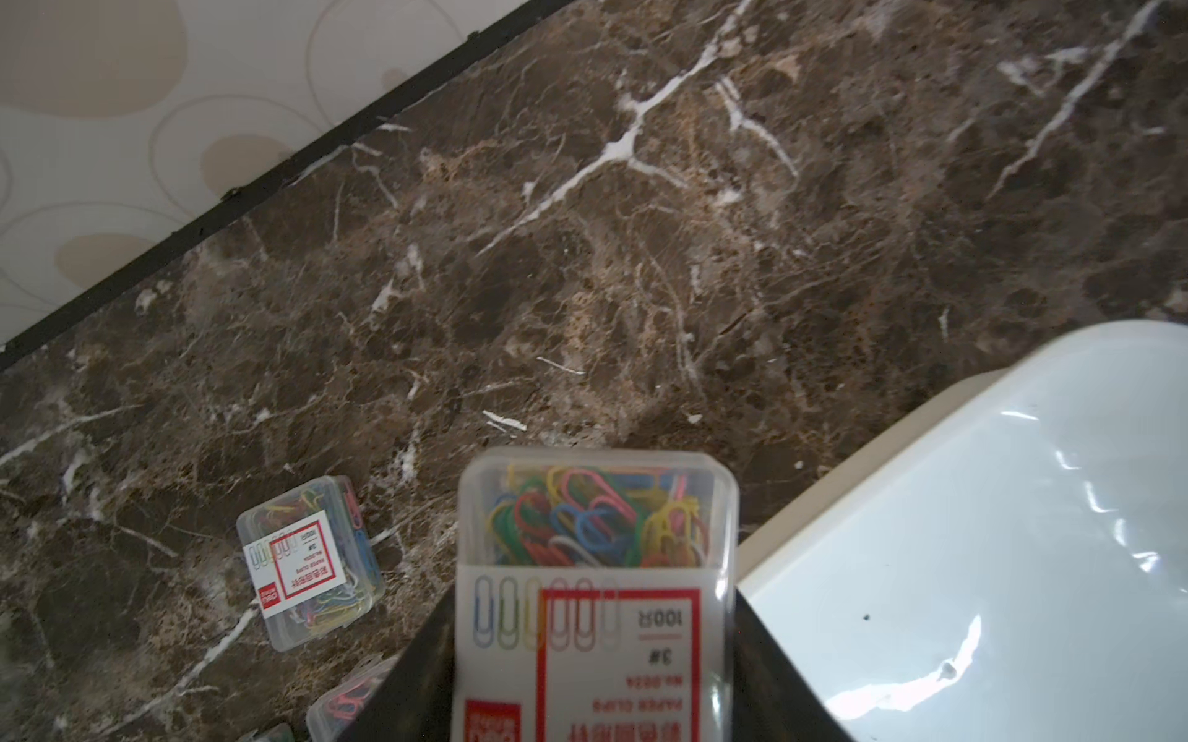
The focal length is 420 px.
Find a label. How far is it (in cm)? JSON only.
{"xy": [294, 562], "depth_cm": 20.7}
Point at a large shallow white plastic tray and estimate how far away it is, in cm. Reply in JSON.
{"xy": [967, 583], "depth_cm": 19.7}
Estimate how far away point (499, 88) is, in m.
0.252
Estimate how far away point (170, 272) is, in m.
0.260
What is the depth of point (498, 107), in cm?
25.1
